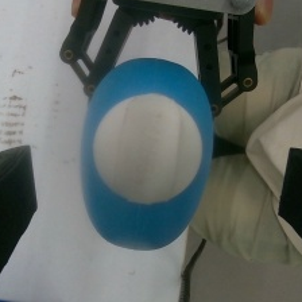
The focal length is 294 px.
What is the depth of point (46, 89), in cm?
37.2
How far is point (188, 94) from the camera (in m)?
0.105
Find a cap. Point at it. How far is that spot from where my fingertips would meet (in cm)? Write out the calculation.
Where the fingertips would meet: at (153, 160), depth ≈ 11.4 cm
Cap: at (147, 147), depth ≈ 9.1 cm
Forward = object depth - fingertip depth = 9.1 - 11.4 = -2.3 cm
Right of the fingertips ≈ -0.4 cm
Down from the fingertips ≈ -0.5 cm
Straight-line distance = sqrt(forward^2 + right^2 + down^2) = sqrt((-2.3)^2 + (-0.4)^2 + (-0.5)^2) = 2.4 cm
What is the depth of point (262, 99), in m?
0.448
